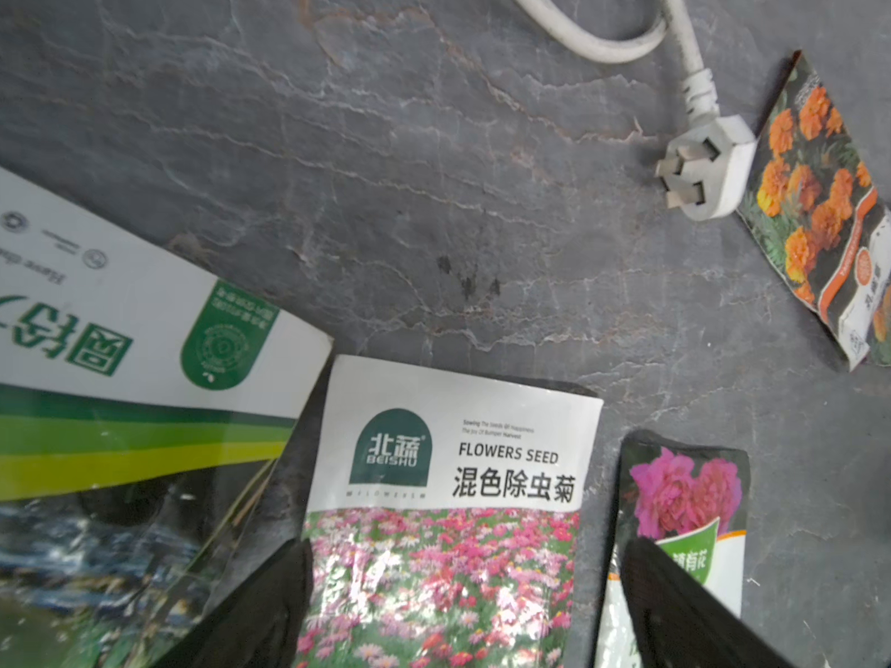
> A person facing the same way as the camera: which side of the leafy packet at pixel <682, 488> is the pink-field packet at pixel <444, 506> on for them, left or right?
left
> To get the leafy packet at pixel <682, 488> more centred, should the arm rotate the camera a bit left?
no
